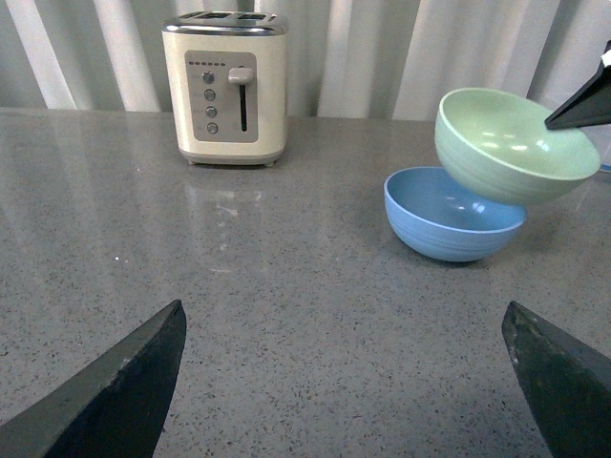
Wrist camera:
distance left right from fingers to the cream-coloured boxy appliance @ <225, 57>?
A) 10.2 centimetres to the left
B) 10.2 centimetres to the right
A
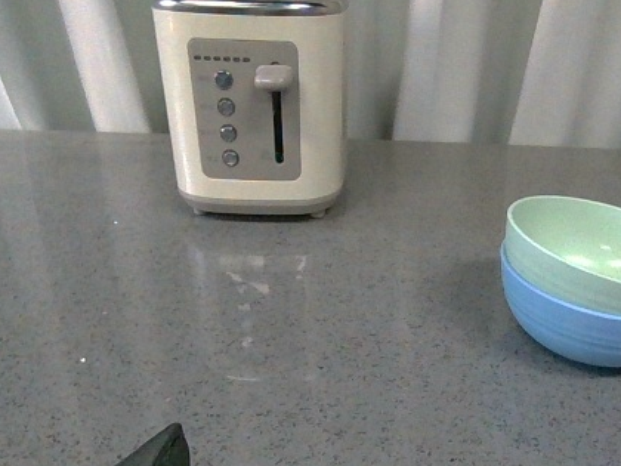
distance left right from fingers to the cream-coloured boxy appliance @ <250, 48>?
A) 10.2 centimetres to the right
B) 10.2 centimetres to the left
B
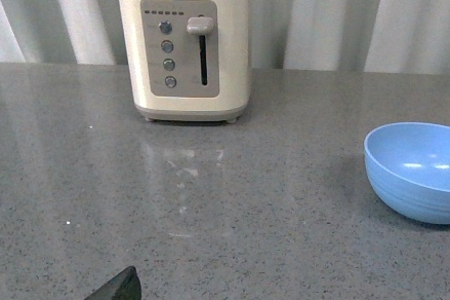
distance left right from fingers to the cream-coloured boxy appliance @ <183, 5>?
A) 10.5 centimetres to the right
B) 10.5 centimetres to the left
B
